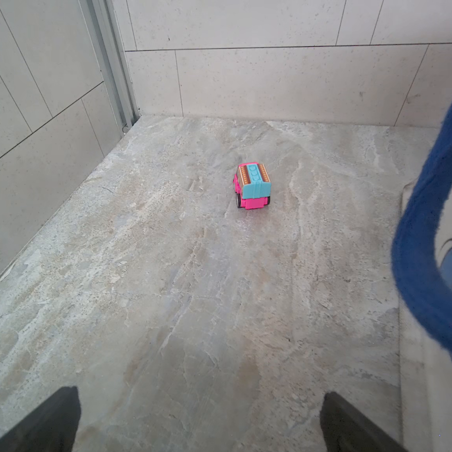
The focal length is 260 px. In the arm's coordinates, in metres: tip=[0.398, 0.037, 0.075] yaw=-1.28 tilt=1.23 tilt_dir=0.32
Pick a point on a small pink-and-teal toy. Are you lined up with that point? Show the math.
Small pink-and-teal toy: at (252, 181)
Going straight down, the gripper lands at: (219, 428)
Offset right in the picture ≈ 0.035 m
Offset up in the picture ≈ 0.162 m
Picture right, in the arm's axes = (cos(yaw), sin(yaw)) = (cos(-1.28), sin(-1.28)) = (0.287, -0.958)
Picture up, in the arm's axes = (-sin(yaw), cos(yaw)) = (0.958, 0.287)
Move = offset right * picture right + offset up * picture up = 0.035 * (0.287, -0.958) + 0.162 * (0.958, 0.287) = (0.165, 0.013) m
New position = tip + move = (0.398, 0.037) + (0.165, 0.013) = (0.563, 0.050) m
Length of the move = sqrt(0.165^2 + 0.013^2) = 0.166 m
Lined up (within 0.02 m)? 0.166 >= 0.02, so no
